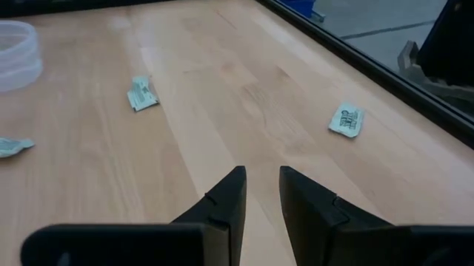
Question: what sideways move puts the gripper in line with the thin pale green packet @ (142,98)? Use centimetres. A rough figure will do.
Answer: left 13 centimetres

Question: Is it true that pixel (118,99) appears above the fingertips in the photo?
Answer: yes

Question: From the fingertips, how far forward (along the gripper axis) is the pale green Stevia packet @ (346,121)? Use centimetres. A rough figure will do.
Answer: 18 centimetres

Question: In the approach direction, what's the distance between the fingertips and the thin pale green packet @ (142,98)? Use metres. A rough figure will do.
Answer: 0.20 metres

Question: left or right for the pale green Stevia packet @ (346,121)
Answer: right

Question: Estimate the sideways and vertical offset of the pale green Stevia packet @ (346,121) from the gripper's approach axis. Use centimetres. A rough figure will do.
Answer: right 12 centimetres, down 3 centimetres

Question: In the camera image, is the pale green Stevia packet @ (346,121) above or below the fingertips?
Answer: above

